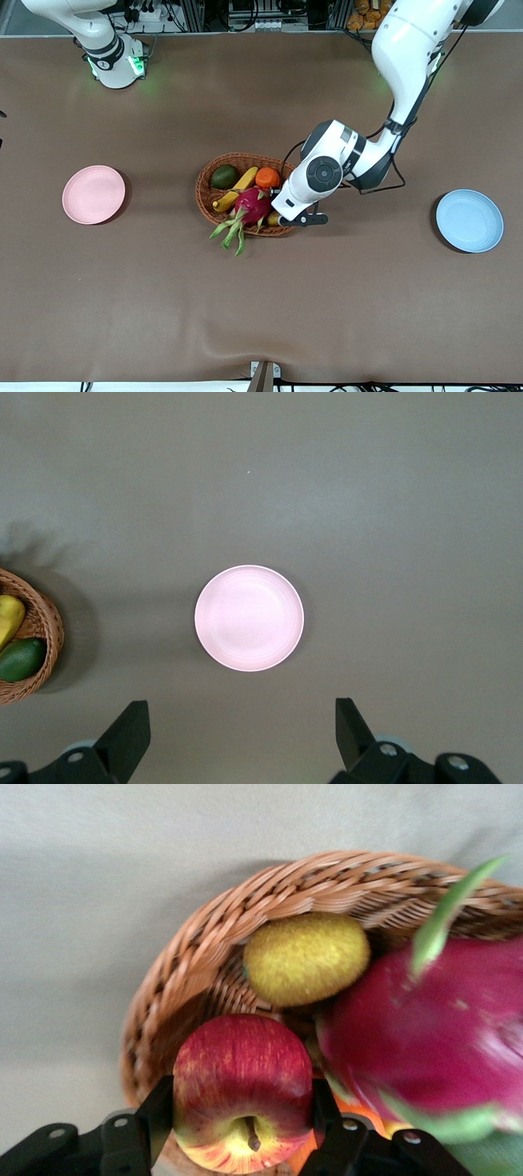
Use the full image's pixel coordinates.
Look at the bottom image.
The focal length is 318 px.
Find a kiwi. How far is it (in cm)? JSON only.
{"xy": [306, 958], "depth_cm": 15.0}
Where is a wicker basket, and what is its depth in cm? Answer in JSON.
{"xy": [244, 905], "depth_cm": 14.0}
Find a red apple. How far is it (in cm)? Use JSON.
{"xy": [241, 1086], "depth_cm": 13.0}
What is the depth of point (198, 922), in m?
0.138
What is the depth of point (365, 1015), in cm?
15.5
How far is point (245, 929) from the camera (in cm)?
14.9
